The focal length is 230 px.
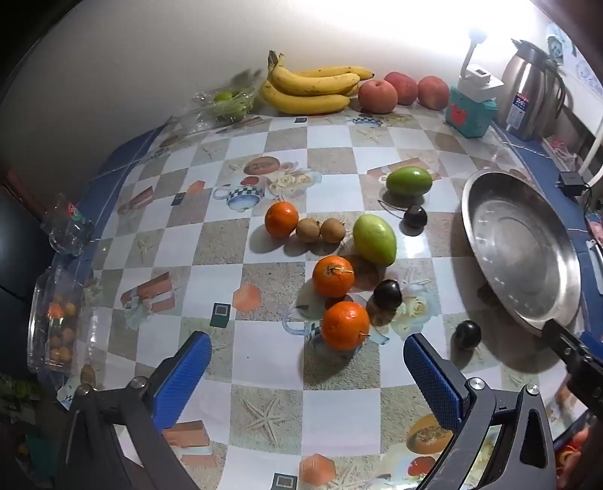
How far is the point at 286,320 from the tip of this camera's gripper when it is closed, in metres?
0.08

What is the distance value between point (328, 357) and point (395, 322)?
68mm

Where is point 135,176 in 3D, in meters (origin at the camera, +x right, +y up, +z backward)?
(-0.346, 0.182, -0.352)

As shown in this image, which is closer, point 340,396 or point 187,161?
point 340,396

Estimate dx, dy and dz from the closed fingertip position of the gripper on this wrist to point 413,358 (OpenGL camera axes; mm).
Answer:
(51, -9, 36)

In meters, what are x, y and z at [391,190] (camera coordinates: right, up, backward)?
(0.100, 0.088, -0.248)

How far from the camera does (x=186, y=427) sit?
16.6 cm

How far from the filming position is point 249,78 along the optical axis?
0.39m

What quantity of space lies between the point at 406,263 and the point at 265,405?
19.1 cm

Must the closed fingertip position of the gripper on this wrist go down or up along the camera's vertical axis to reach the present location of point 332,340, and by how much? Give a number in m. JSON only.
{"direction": "down", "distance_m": 0.022}

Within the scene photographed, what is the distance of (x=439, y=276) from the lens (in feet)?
0.68

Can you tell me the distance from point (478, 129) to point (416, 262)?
1.086ft

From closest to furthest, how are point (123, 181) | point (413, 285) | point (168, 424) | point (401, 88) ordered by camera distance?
point (168, 424) < point (413, 285) < point (401, 88) < point (123, 181)

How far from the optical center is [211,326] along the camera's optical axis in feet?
0.70

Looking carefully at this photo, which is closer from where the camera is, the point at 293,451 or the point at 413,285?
the point at 293,451

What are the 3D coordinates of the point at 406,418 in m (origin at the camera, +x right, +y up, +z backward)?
(0.087, -0.131, -0.154)

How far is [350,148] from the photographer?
30.1 centimetres

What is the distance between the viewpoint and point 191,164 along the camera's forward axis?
334 millimetres

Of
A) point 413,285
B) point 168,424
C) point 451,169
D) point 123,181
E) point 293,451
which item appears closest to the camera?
point 168,424

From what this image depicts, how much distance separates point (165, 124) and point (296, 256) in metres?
0.57

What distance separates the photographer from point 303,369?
0.613 ft

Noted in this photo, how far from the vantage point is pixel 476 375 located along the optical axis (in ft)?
0.52

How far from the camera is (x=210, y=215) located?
0.28m

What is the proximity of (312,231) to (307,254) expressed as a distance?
26 millimetres

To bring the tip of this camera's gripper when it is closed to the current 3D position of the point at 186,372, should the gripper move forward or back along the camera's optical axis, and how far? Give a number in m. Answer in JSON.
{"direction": "back", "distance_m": 0.051}

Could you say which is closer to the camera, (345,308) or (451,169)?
(345,308)

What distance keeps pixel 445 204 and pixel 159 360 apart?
381 mm
